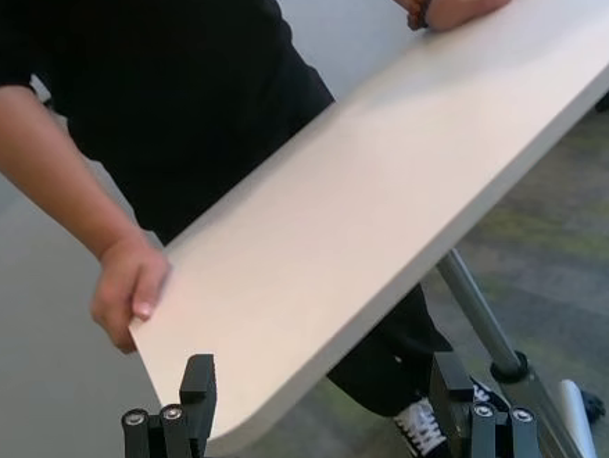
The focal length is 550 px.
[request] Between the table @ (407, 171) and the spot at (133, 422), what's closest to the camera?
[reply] the spot at (133, 422)
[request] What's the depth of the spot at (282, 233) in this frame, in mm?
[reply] 500 mm
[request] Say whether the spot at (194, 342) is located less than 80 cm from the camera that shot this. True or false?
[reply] true
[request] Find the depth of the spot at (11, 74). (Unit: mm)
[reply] 591 mm
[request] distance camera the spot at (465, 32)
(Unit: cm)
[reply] 65.6 cm
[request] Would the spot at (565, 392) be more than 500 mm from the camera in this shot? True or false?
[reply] true
